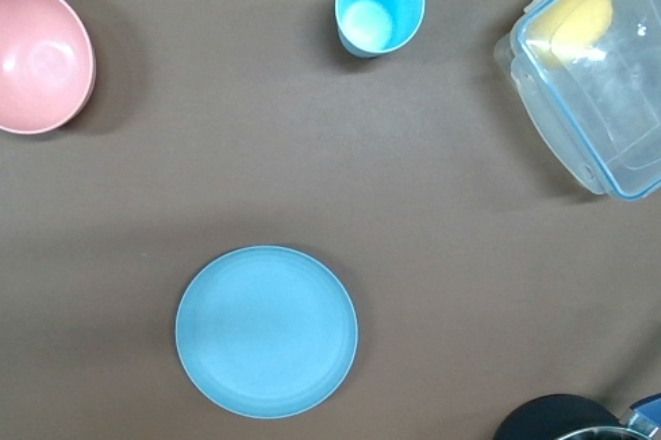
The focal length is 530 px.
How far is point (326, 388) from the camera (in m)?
0.60
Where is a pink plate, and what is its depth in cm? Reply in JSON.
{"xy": [20, 57], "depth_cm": 52.3}
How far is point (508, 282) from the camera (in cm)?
58.2
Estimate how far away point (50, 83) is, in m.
0.53
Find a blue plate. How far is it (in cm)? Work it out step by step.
Pixel: (266, 334)
Edge pixels: (176, 332), (357, 332)
Span in the image = 357 − 176 = 181 px
Real span ≈ 20.2 cm
Depth = focal length × real span / span in the image = 530 × 20.2 / 181 = 59.1 cm
